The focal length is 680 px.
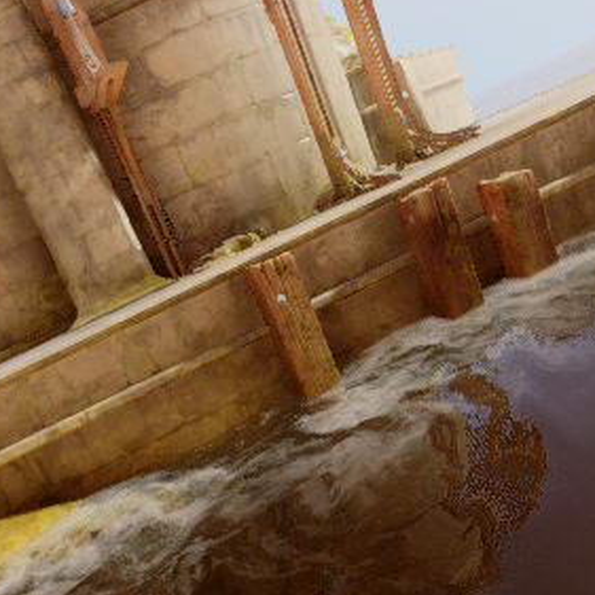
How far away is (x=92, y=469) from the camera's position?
6.61 m

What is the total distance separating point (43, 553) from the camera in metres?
5.76

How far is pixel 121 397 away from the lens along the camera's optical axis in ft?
21.6

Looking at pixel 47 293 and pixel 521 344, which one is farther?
pixel 47 293

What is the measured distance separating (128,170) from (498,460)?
18.7 feet

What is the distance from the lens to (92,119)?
916 cm

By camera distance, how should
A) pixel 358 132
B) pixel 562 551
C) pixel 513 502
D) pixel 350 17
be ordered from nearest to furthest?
pixel 562 551 → pixel 513 502 → pixel 350 17 → pixel 358 132

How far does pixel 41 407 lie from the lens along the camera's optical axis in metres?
6.44

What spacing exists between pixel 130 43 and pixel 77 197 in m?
2.05

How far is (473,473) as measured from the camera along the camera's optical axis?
6252 mm

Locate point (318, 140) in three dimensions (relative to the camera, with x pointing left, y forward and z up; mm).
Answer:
(-194, 9649, 1966)

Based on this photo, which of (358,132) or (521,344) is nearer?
(521,344)

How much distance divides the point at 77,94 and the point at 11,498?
494 centimetres

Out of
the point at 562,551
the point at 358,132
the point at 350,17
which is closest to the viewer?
the point at 562,551

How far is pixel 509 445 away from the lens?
6.54m

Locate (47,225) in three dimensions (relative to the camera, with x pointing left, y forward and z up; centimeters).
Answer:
(319, 855, 91)

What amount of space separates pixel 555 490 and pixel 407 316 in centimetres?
267

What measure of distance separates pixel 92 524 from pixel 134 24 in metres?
6.31

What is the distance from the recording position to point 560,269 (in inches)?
305

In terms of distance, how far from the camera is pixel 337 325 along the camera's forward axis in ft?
24.5

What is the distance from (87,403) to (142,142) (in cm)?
403

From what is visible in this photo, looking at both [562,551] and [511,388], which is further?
[511,388]

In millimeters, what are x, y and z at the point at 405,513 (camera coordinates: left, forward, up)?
(-936, 5946, -1907)
